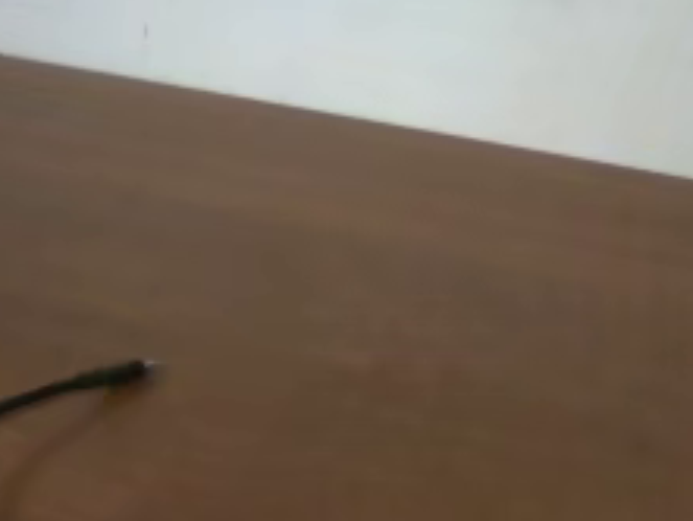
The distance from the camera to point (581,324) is 17.9 in.
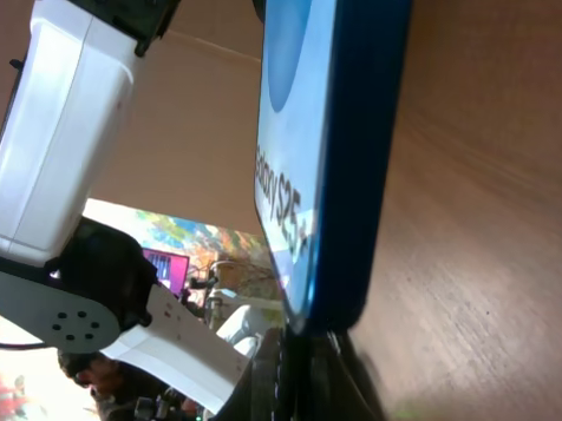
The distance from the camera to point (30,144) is 9.9 in.
